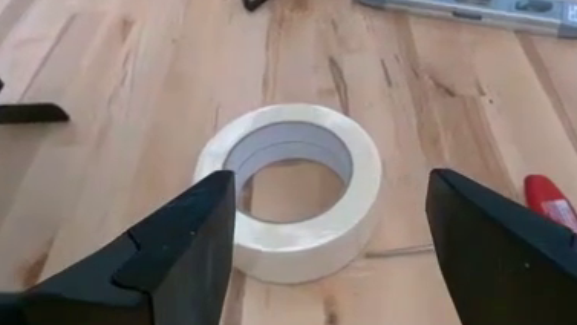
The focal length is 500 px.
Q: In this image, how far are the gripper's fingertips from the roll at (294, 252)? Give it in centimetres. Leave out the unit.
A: 16.6
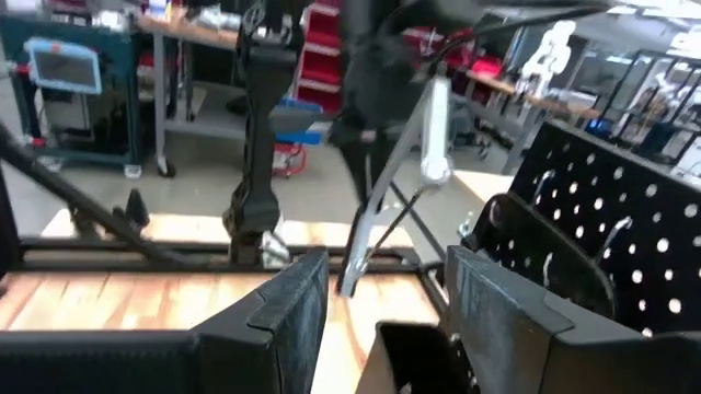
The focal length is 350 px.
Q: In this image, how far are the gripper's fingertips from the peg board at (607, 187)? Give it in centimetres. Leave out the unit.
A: 23.6
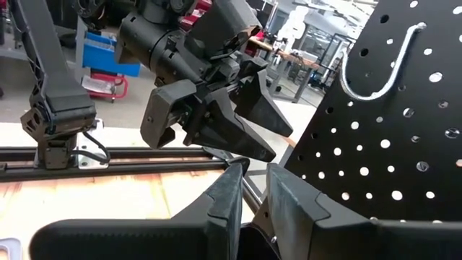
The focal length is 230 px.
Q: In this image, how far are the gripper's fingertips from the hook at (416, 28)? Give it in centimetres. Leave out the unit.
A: 15.2
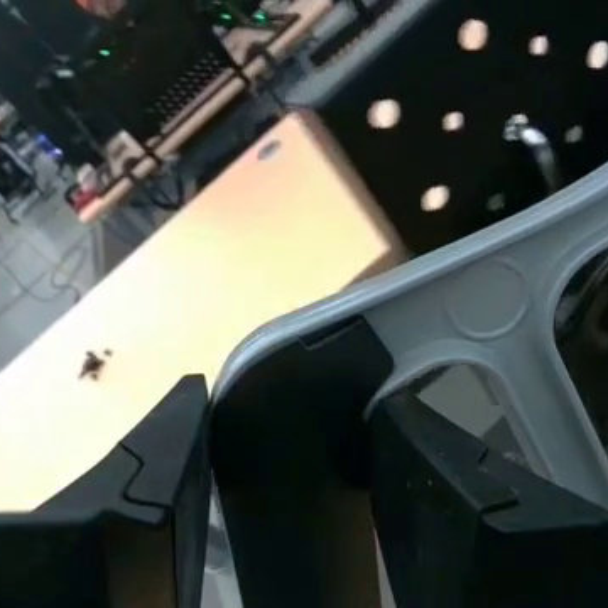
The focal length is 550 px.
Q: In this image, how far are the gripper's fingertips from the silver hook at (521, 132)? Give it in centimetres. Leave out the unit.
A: 7.6
